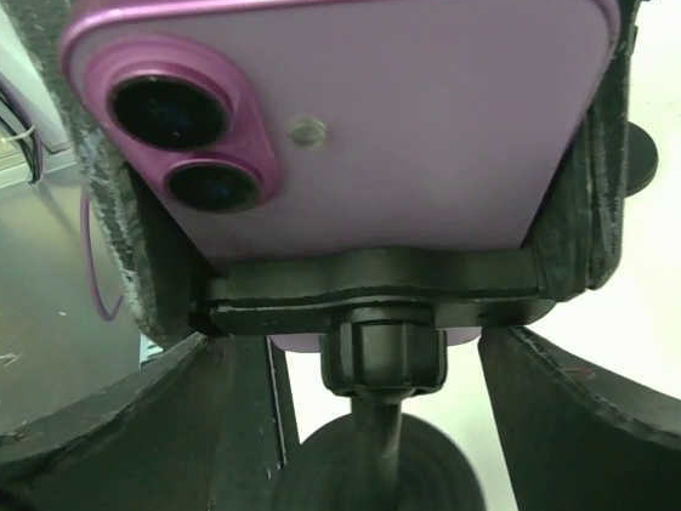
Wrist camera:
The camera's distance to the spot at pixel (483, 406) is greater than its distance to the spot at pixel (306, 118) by 0.342 metres.
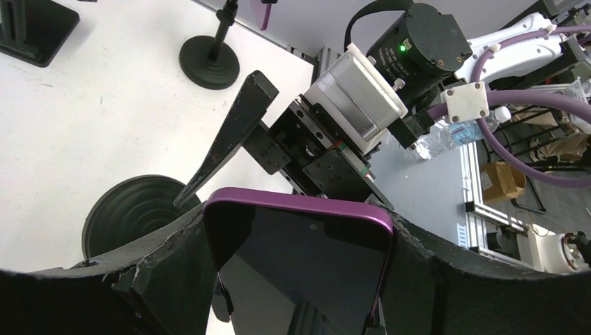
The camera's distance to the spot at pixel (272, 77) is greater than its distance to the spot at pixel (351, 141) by 0.439 metres.
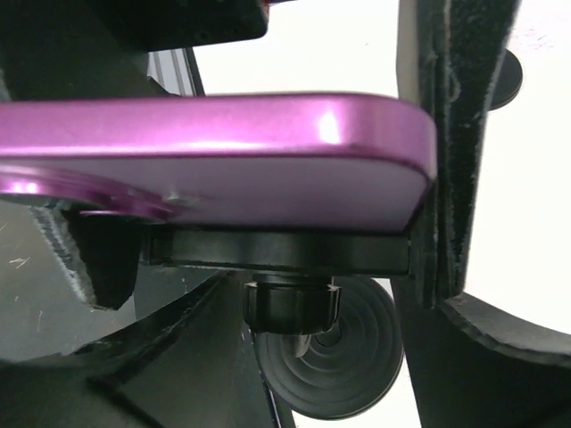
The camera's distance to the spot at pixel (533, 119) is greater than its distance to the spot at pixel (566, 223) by 0.063 metres.
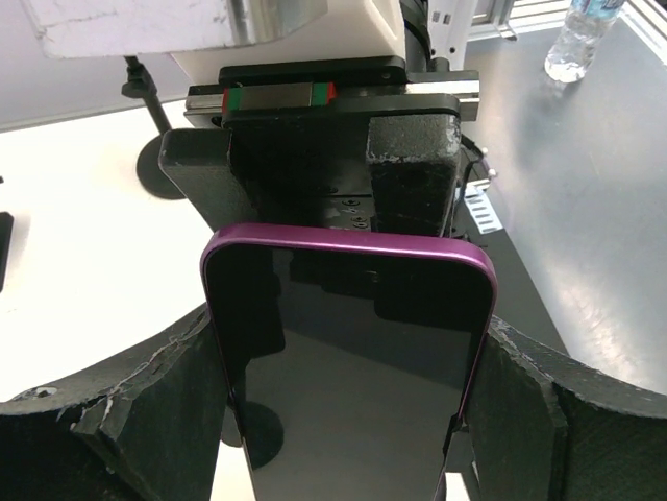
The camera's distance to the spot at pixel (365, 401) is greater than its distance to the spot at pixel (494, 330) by 0.026 metres.
